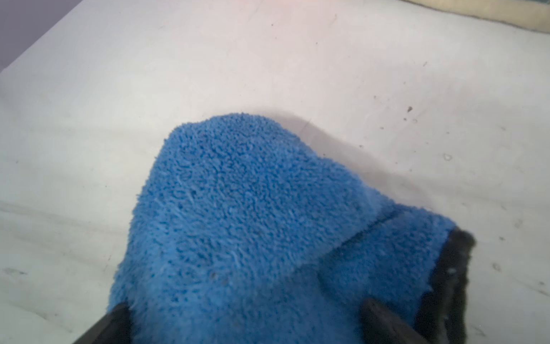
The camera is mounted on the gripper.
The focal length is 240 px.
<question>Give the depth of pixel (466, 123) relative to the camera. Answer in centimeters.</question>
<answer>Roughly 13.8 cm</answer>
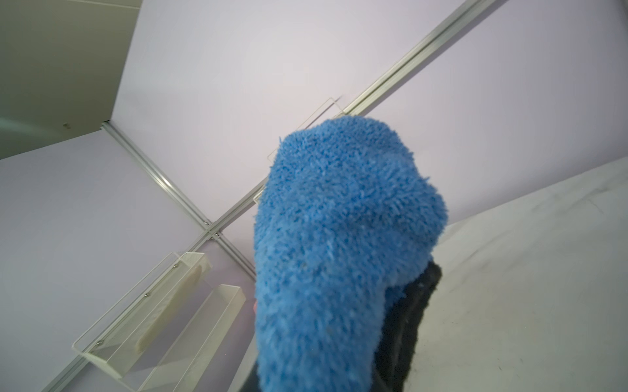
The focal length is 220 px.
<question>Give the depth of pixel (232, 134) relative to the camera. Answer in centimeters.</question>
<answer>Roughly 68.6 cm</answer>
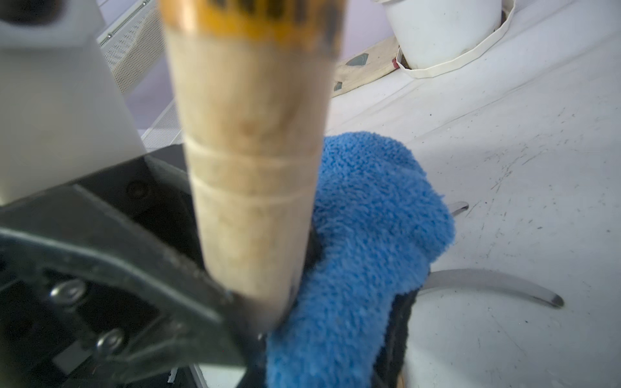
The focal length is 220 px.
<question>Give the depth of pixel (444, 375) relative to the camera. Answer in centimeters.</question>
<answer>Roughly 17.6 cm</answer>
